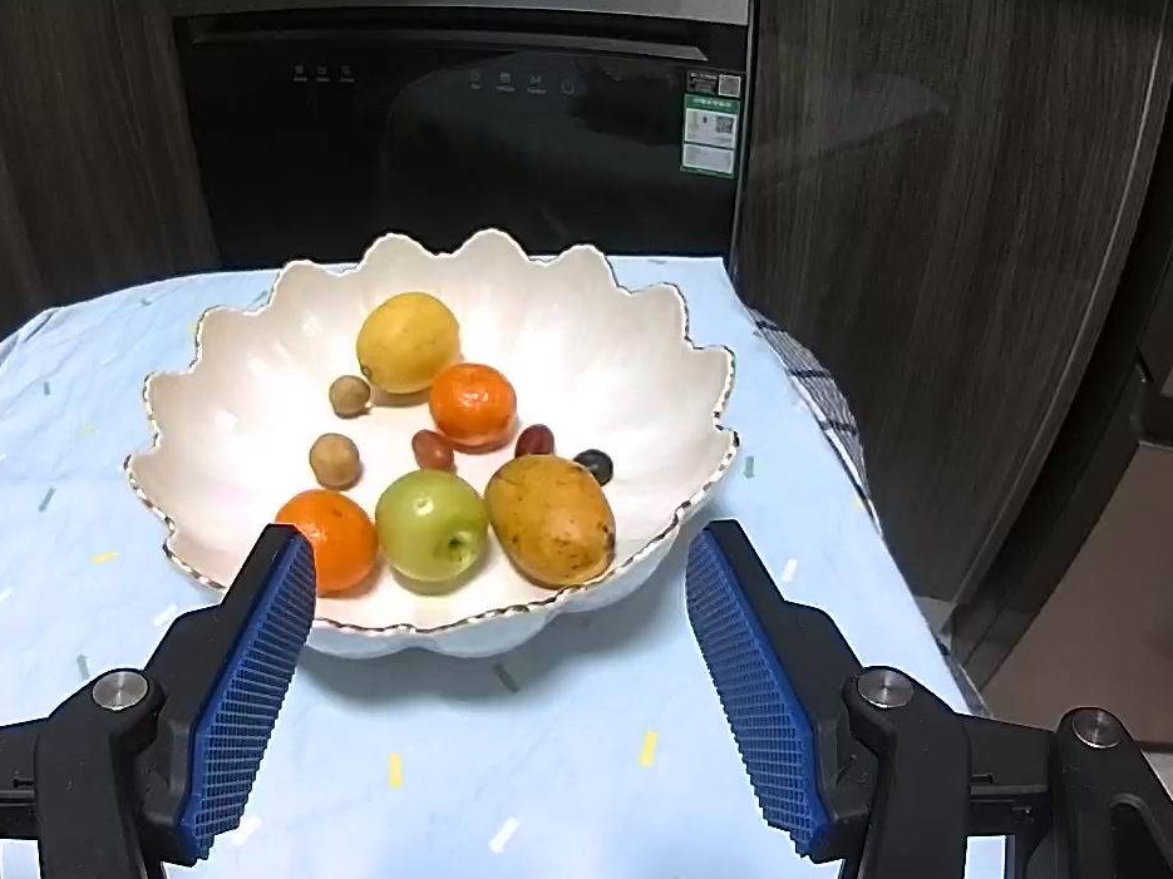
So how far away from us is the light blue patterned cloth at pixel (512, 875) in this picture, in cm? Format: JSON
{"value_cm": 21.9}
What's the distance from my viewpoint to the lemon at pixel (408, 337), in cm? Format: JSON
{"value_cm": 41.0}
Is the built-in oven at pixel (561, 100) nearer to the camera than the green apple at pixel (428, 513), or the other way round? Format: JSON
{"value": "green apple"}
